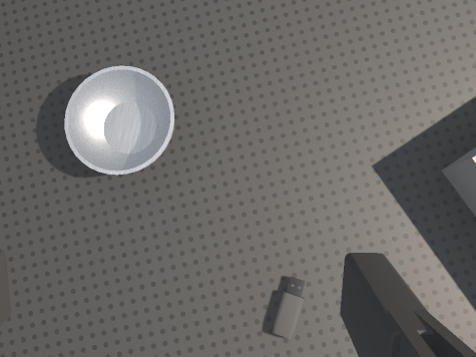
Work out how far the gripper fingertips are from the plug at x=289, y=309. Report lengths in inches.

The plug at x=289, y=309 is 10.1in away.

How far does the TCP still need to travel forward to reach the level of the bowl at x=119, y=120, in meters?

Looks like 0.287m.

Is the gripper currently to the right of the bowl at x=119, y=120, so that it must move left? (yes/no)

yes

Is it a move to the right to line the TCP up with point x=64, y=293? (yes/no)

no

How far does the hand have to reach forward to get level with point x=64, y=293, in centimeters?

About 24.2cm.

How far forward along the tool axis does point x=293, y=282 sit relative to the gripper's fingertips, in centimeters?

Looks like 22.2cm.

